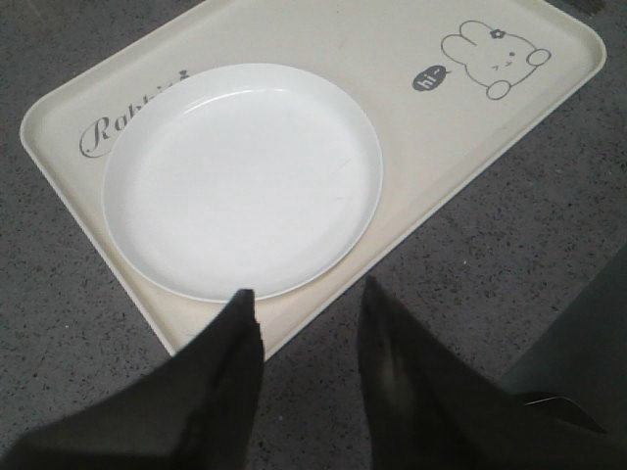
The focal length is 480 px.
**Question:** What depth would a depth sensor at the camera report for the point at [28, 366]?
**Answer:** Depth: 28.6 centimetres.

**Question:** If I'm looking through this camera, how far away is the point at [114, 373]?
**Answer:** The camera is 28.1 centimetres from the point at [114, 373].

**Question:** Find the distance between the point at [114, 334] and the point at [60, 208].
**Answer:** It's about 10.6 centimetres.

**Question:** which is nearer, the point at [228, 336] or the point at [60, 208]
**Answer:** It looks like the point at [228, 336] is nearer.

